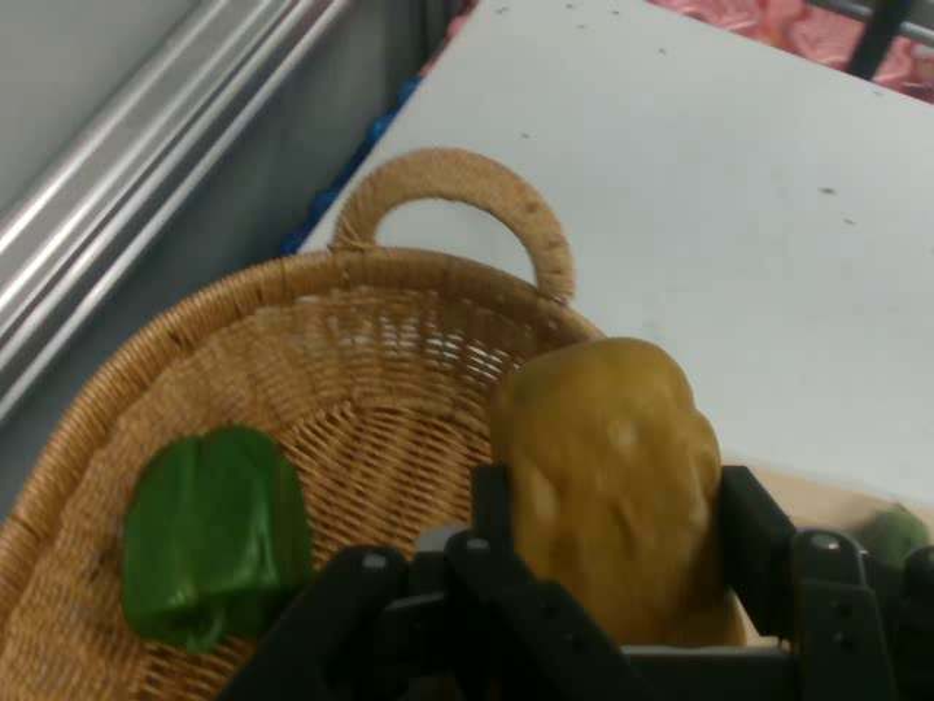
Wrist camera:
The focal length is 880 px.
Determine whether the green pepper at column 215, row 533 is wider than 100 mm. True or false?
False
